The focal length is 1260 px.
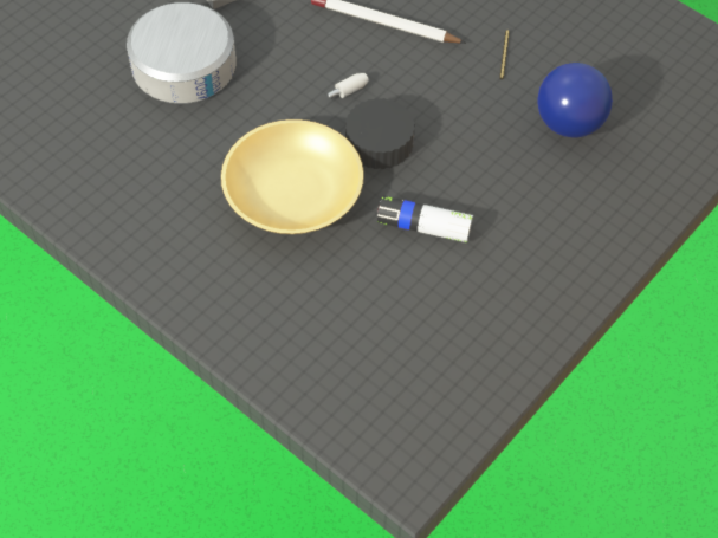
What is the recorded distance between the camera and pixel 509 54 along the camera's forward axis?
41.60 inches

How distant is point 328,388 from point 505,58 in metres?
0.340

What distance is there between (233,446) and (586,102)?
994 mm

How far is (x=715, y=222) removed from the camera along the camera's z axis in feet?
6.644

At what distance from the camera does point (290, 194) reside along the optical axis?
0.972 m

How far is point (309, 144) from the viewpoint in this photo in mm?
991

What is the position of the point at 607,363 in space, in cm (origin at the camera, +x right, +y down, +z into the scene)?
(37.5, 14.3, 188.5)

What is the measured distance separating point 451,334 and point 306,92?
25.1 cm

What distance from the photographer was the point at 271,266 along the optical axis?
0.941 meters

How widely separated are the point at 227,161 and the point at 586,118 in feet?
0.913

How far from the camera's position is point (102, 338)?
1904mm

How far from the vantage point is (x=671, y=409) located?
1.844m

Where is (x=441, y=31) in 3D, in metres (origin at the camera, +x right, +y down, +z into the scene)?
(0.070, -0.200, 1.058)

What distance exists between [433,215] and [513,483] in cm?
92.2

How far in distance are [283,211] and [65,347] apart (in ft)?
3.342

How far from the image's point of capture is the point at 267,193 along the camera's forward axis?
973 mm

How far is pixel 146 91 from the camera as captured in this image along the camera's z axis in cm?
102.3

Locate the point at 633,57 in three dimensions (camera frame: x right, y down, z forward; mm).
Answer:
(233, -180, 1057)
